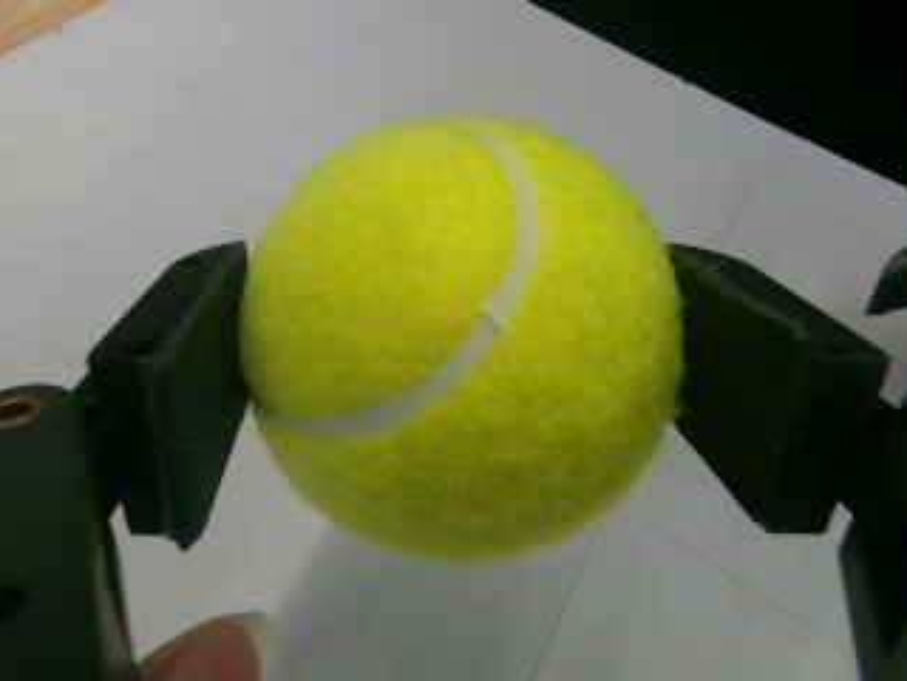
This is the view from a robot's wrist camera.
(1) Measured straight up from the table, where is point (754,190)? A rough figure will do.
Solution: about 0 millimeters
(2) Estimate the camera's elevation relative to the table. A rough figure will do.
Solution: about 181 millimeters
